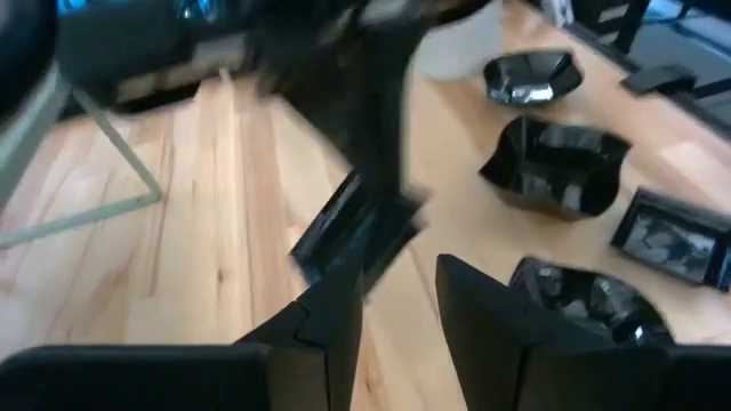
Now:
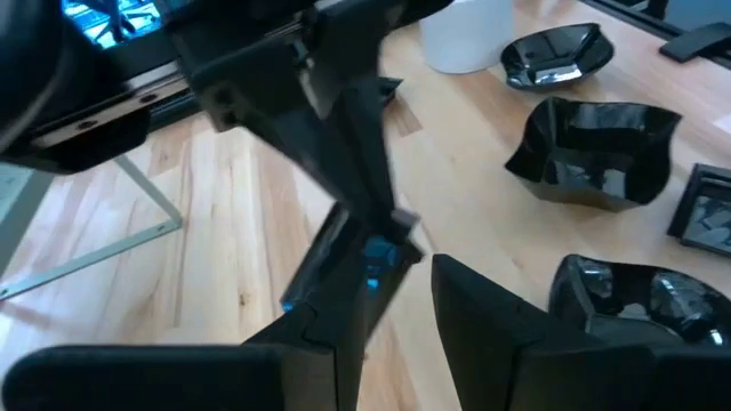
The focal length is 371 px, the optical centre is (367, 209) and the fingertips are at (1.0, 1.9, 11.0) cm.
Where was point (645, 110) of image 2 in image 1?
[603, 136]
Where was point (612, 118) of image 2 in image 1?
[575, 139]
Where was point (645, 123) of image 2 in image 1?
[602, 147]
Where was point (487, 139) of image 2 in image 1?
[464, 146]
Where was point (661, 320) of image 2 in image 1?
[597, 315]
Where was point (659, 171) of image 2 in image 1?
[609, 191]
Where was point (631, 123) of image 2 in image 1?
[590, 145]
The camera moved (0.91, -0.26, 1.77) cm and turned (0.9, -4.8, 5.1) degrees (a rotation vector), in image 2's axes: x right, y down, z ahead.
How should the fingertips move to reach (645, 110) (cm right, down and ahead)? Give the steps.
Match in image 1: (603, 136)
Lens distortion: small
With the camera's turn undone = (603, 136) rotated by (-0.9, 4.8, -5.1) degrees = (640, 115)
Shift in x = 640 - 645 = -5 px, too small to triangulate
Estimated depth ≈ 24.7 cm
Right of the camera ≈ 18.8 cm
Down from the camera ≈ -6.7 cm
From the fingertips = (right, down, depth) - fingertips = (18.8, -6.7, 24.7) - (1.0, 1.9, 11.0) = (17.8, -8.6, 13.7) cm
Would the fingertips close on that exact spot? no
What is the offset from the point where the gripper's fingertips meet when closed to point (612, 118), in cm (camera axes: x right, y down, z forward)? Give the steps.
Match in image 1: (575, 139)
Lens distortion: small
With the camera's turn undone = (575, 139) rotated by (-0.9, 4.8, -5.1) degrees = (610, 121)
Shift in y = 121 - 118 = 3 px, too small to triangulate
Estimated depth ≈ 26.1 cm
Right of the camera ≈ 17.4 cm
Down from the camera ≈ -6.5 cm
From the fingertips = (right, down, depth) - fingertips = (17.4, -6.5, 26.1) - (1.0, 1.9, 11.0) = (16.4, -8.4, 15.1) cm
Would the fingertips close on that exact spot? no
